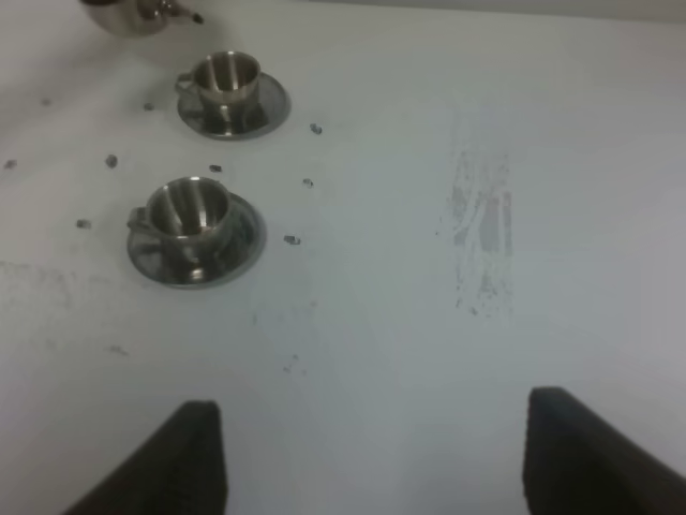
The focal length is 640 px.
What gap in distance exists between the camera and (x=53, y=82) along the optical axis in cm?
61.0

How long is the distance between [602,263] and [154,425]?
0.32 meters

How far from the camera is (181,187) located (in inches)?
18.04

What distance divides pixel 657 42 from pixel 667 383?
397 mm

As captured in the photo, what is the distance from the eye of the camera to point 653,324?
0.43m

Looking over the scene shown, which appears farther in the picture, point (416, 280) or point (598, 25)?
point (598, 25)

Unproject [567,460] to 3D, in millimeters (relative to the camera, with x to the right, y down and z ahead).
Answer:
(34, 30, 97)

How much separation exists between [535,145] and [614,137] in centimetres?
6.8

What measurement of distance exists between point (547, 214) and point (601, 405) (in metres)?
0.16

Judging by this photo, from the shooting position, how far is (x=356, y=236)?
1.579 feet

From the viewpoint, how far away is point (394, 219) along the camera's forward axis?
49.2cm

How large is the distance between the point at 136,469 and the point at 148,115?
531 millimetres

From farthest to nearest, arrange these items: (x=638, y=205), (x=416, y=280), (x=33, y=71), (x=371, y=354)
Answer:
(x=33, y=71), (x=638, y=205), (x=416, y=280), (x=371, y=354)

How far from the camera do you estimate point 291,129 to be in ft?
1.85

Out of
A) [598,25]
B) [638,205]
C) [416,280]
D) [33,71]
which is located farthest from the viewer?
[598,25]

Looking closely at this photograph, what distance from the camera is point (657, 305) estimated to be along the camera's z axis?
43.8 centimetres

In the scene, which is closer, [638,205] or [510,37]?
[638,205]

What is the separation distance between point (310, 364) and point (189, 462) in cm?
31.5

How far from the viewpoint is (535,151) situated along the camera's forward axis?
54.1cm

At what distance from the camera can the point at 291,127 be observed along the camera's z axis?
0.57 meters

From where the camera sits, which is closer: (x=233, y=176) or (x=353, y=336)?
(x=353, y=336)

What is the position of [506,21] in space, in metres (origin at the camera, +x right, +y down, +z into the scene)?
(0.171, -0.247, 0.673)

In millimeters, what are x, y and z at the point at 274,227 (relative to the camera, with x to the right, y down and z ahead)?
(-50, -26, 488)
